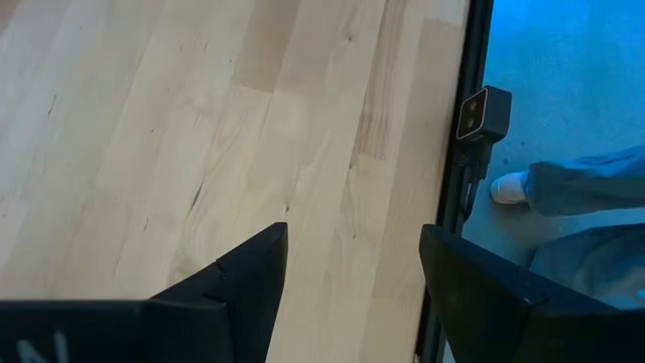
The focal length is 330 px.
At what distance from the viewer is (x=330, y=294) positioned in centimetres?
30.6

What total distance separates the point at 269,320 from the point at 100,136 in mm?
321

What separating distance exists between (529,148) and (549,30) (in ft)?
1.851

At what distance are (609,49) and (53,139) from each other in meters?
1.922

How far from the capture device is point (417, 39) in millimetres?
367

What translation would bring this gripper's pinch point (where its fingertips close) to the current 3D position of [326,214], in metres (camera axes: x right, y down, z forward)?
(-0.010, 0.010, 0.211)

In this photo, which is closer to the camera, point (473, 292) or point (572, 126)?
point (473, 292)

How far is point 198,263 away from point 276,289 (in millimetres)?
237

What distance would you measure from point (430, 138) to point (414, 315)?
17.9 cm

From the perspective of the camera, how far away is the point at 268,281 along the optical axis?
0.085 metres

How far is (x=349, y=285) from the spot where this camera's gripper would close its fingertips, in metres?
0.214

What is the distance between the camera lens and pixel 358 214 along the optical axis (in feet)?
1.060

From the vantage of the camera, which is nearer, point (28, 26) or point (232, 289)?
point (232, 289)

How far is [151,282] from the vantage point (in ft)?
0.973

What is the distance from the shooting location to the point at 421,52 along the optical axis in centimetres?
36.4

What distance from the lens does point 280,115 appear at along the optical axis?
1.104ft

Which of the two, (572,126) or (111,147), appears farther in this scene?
(572,126)

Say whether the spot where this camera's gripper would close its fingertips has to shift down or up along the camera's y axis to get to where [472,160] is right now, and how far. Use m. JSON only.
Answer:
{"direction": "up", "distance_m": 0.042}

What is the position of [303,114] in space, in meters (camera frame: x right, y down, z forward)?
(-0.022, -0.073, 0.339)

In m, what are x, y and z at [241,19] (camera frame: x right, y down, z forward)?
(-0.092, -0.180, 0.355)

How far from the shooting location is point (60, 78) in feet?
1.076

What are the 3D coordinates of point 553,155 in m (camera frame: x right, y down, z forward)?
(0.903, -0.113, 1.277)

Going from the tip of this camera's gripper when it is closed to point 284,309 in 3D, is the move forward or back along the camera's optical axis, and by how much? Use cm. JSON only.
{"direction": "forward", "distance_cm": 19.1}

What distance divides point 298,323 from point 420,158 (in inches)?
7.95

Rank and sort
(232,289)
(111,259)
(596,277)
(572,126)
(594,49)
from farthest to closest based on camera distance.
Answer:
(594,49), (572,126), (596,277), (111,259), (232,289)

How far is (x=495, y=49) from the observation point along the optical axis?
135.1 cm

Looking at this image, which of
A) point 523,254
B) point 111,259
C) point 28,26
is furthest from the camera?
point 523,254
